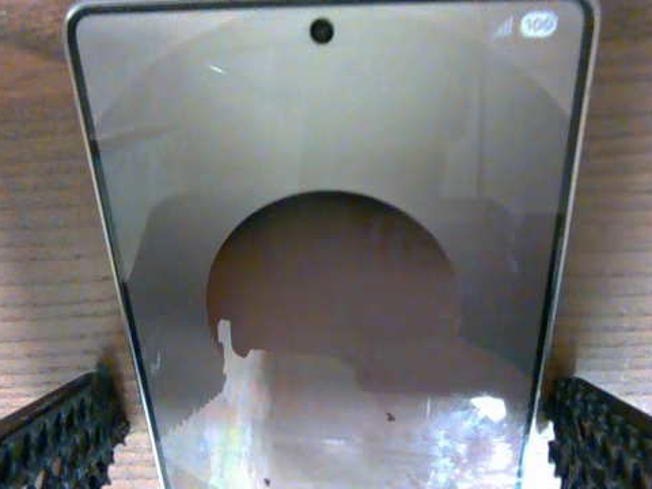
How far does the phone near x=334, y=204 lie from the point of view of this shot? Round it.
7 centimetres
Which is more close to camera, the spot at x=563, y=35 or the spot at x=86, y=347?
the spot at x=563, y=35
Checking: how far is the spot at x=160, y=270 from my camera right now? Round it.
8 centimetres
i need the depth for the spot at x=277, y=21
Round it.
6 centimetres
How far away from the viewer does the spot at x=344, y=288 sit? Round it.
8 centimetres
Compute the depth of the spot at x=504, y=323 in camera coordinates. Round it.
8 centimetres
